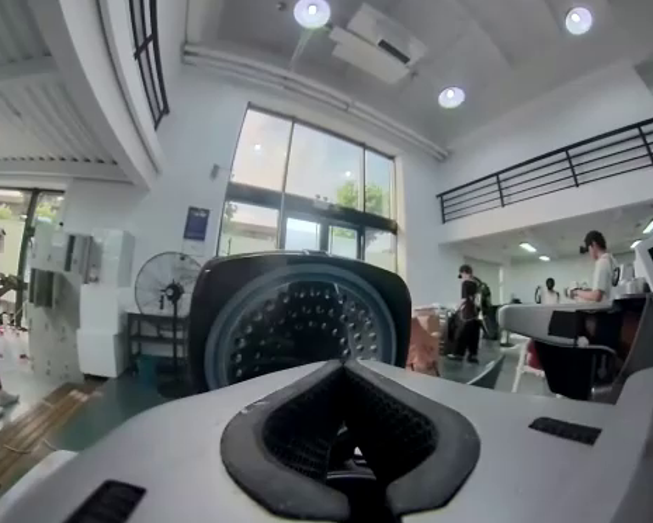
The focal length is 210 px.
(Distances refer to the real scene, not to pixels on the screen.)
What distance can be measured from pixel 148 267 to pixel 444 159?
646.1 centimetres

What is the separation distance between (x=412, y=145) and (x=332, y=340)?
18.902 ft

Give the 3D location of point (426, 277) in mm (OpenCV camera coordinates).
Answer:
(2235, 371, 4488)

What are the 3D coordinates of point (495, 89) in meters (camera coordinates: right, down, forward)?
(3.630, -3.784, 3.050)

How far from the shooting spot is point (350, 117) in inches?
153.99

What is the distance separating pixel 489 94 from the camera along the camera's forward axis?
327.2 cm

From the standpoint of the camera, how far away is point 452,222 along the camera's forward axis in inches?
176.10

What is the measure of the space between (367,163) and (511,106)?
368.8cm

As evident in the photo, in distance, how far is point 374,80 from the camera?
3706 millimetres

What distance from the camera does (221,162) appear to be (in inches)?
113.49

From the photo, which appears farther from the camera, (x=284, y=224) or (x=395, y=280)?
(x=284, y=224)

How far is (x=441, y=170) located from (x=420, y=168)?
2.186 feet

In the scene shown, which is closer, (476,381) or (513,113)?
(476,381)

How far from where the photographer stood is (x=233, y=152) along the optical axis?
9.820 ft

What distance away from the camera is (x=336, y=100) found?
3.518 m

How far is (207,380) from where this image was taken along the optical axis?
186 millimetres

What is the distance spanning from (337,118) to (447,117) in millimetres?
2988

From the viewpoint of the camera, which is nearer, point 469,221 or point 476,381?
point 476,381

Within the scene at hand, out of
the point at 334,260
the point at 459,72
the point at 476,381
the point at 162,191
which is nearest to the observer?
the point at 334,260

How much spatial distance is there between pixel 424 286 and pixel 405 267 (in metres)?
0.694

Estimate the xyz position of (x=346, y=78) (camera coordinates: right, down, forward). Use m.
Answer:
(0.372, -3.948, 3.710)

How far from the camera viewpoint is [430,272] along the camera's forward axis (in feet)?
14.981

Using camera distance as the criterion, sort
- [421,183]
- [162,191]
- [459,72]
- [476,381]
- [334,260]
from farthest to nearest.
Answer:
[421,183] > [459,72] > [162,191] > [476,381] > [334,260]
